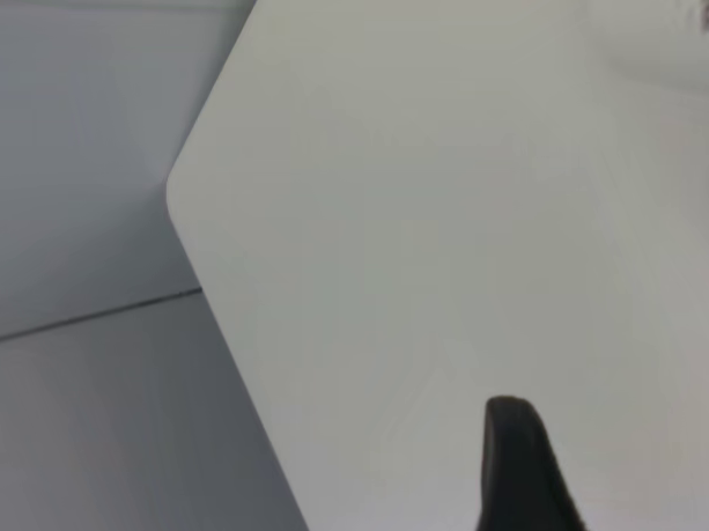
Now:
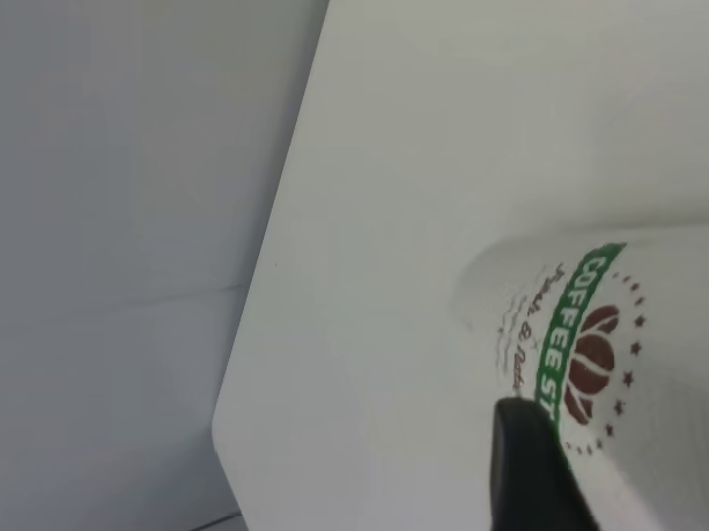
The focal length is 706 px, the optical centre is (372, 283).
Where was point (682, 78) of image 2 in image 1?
out of view
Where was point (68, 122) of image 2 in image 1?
out of view
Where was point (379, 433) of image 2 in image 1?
[395, 166]
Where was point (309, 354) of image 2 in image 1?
[318, 96]
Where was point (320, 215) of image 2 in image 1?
out of view
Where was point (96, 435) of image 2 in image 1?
[60, 173]
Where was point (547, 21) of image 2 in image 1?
out of view
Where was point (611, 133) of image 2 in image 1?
out of view
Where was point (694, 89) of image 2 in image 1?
out of view
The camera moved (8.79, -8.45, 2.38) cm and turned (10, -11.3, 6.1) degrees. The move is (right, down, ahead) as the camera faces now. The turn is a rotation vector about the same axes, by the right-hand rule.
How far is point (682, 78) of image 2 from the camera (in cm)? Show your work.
Match in image 1: out of view, so can't triangulate
Estimated depth ≈ 20.5 cm
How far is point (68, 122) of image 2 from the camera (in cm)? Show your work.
Match in image 1: out of view, so can't triangulate
Estimated depth ≈ 33.7 cm
